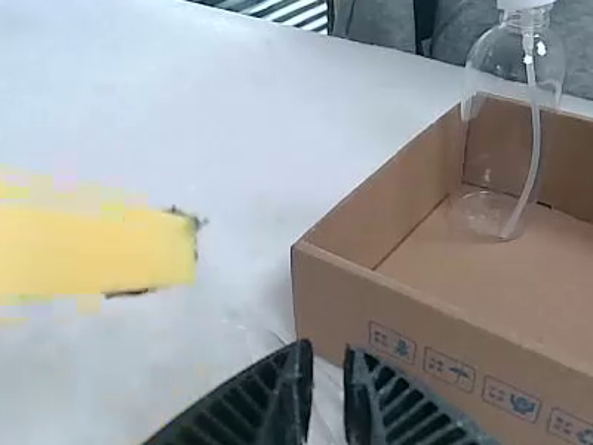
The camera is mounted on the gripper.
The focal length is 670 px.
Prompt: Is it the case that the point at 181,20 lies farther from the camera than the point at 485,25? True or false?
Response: True.

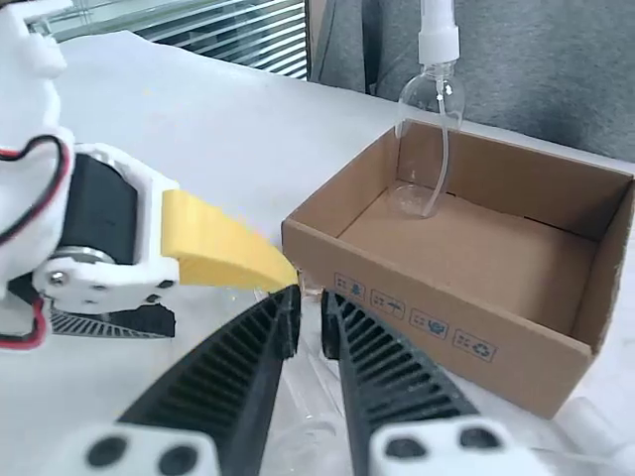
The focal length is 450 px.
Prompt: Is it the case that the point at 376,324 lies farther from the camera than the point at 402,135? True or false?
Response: False.

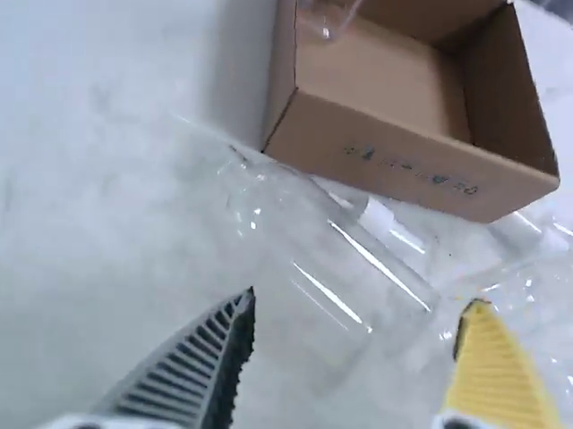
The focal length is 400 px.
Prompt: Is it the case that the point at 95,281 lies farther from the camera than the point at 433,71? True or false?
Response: False.

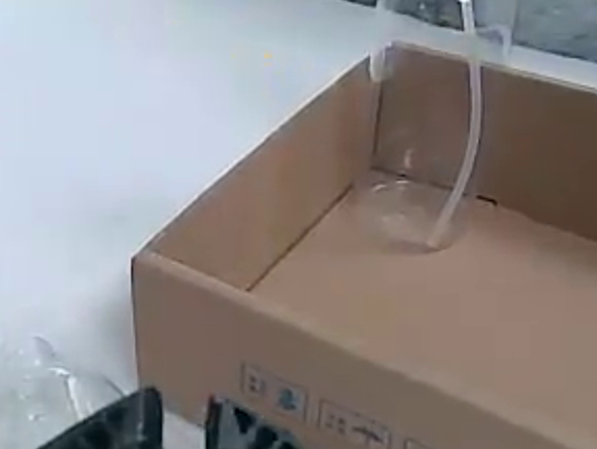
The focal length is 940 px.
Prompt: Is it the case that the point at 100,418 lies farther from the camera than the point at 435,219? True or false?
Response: False.

